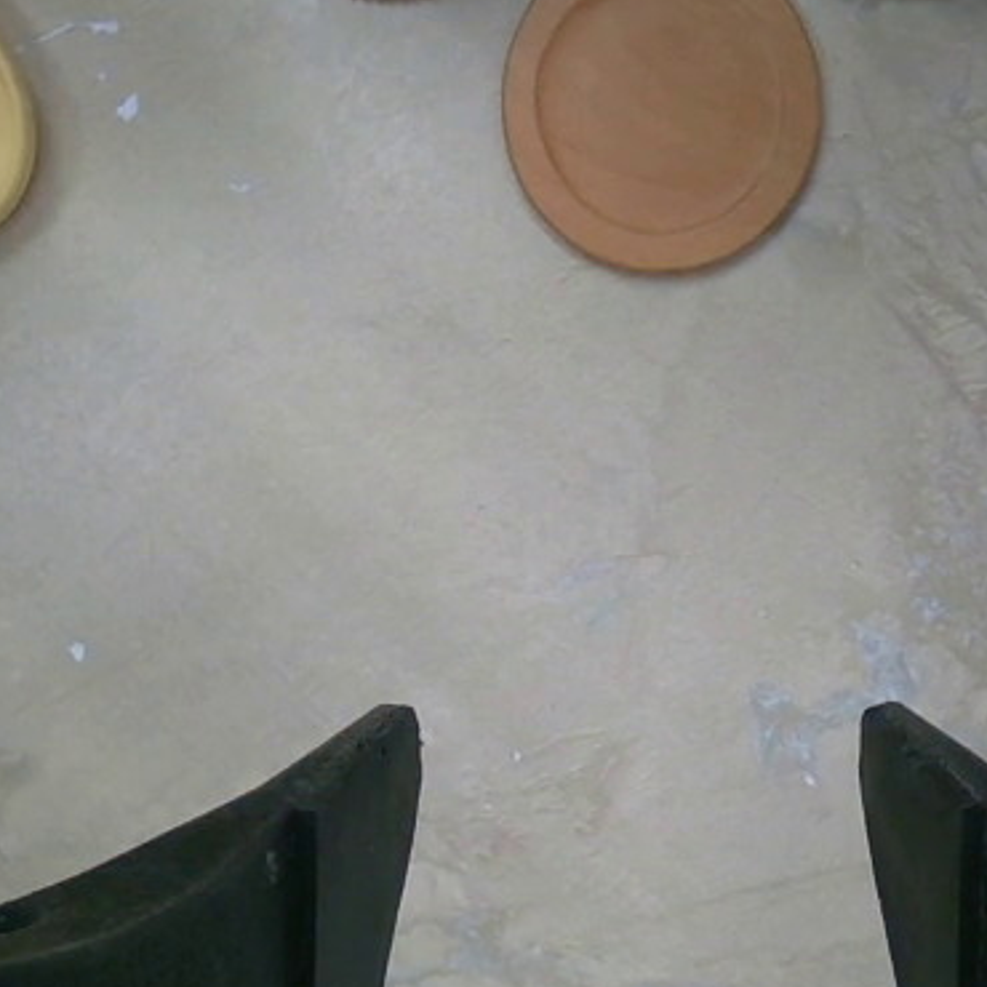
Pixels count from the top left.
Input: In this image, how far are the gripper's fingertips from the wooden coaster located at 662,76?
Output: Looks like 21.9 cm.
